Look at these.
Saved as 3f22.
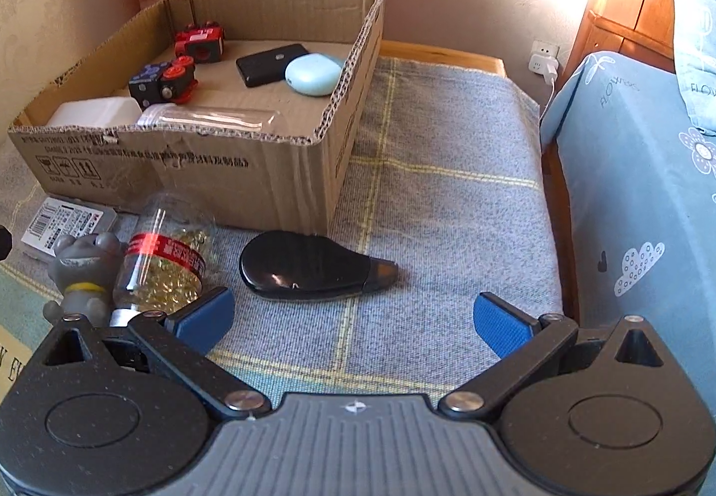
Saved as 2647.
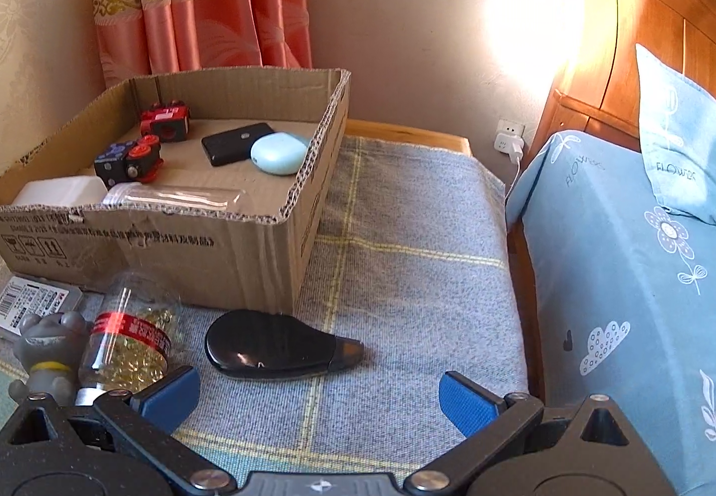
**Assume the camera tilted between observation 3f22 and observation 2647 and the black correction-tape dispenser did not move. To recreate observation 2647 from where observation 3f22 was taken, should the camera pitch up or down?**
up

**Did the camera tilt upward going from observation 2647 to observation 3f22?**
no

